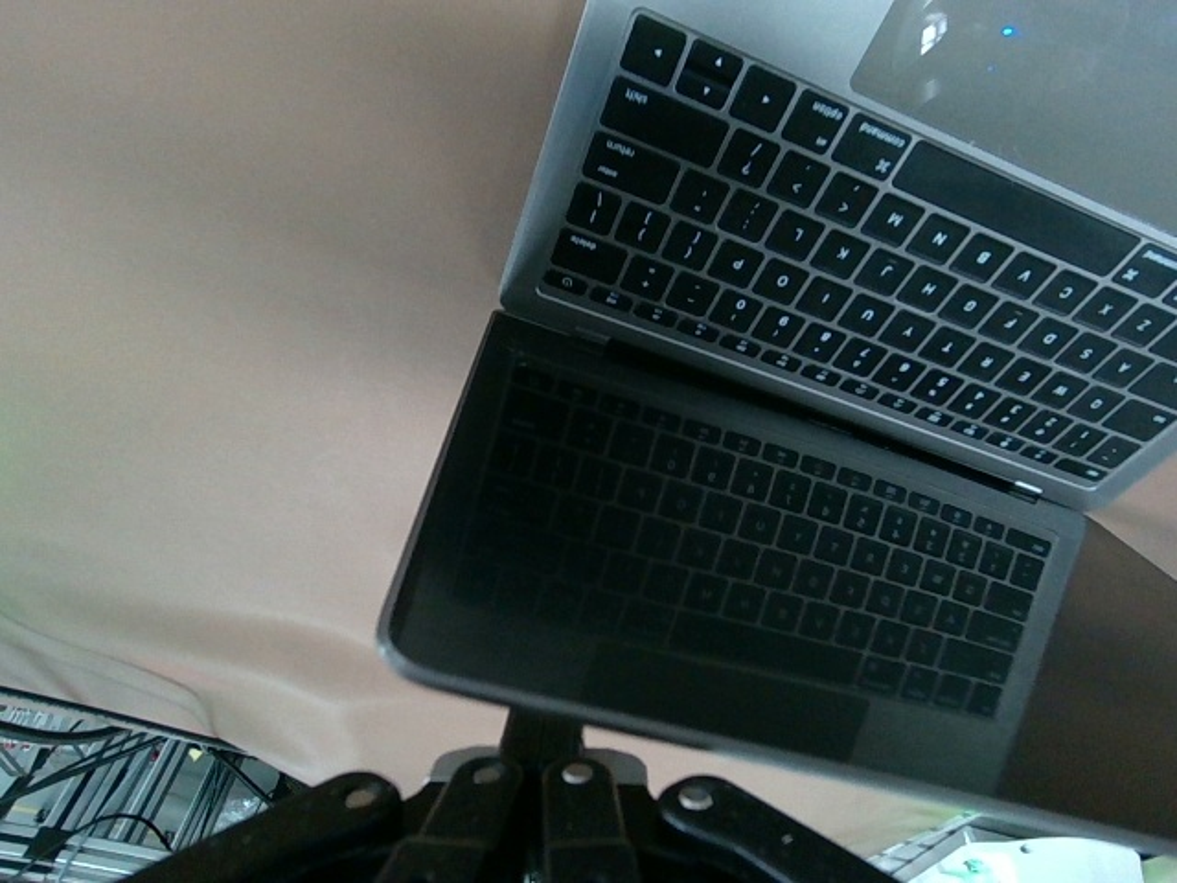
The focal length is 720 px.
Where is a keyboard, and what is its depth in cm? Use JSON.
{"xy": [775, 229], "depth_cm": 25.6}
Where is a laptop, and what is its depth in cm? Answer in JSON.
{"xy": [828, 354], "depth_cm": 29.2}
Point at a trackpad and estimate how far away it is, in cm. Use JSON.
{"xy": [732, 703], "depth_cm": 16.6}
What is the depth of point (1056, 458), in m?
0.322
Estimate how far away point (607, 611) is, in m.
0.174
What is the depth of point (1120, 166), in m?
0.235
